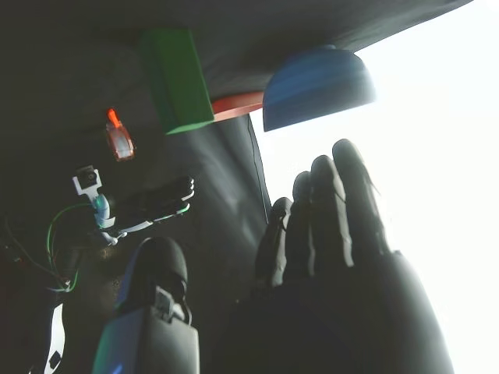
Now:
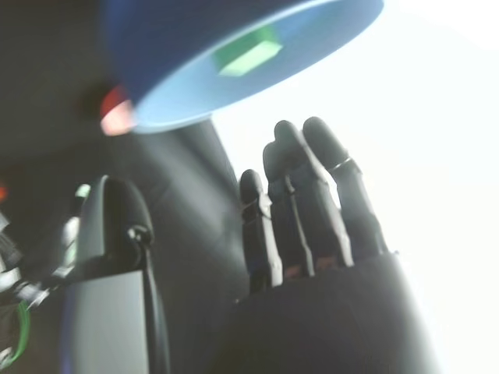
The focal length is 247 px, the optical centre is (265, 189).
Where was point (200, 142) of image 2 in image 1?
[232, 140]
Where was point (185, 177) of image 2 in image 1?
[215, 164]
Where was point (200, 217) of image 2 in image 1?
[223, 198]
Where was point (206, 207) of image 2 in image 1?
[228, 191]
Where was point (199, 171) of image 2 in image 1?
[228, 161]
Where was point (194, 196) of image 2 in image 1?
[221, 181]
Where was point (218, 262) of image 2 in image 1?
[232, 235]
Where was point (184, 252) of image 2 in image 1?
[206, 222]
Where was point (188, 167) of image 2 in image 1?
[219, 157]
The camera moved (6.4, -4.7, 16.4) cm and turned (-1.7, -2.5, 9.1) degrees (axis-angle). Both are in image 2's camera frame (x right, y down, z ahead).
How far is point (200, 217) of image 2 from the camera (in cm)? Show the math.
Same point in image 1: (223, 198)
Lens distortion: small
With the camera's turn undone = (223, 198) rotated by (1.7, 2.5, -9.1) degrees = (235, 196)
Shift in x = 235 - 200 = 35 px
Pixels from centre = 235 - 265 = -30 px
Depth = (focal length · move right - pixels from centre · move ahead) / shift = (247 · 6.4 - (-30) · 16.4) / 35 = (1580.8 - (-492)) / 35 = 2072.8 / 35 = 59.2 cm
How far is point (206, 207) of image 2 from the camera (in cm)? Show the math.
Same point in image 1: (228, 191)
Lens distortion: small
With the camera's turn undone = (228, 191) rotated by (1.7, 2.5, -9.1) degrees = (239, 189)
Shift in x = 239 - 206 = 33 px
Pixels from centre = 239 - 265 = -26 px
Depth = (focal length · move right - pixels from centre · move ahead) / shift = (247 · 6.4 - (-26) · 16.4) / 33 = (1580.8 - (-426.4)) / 33 = 2007.2 / 33 = 60.8 cm
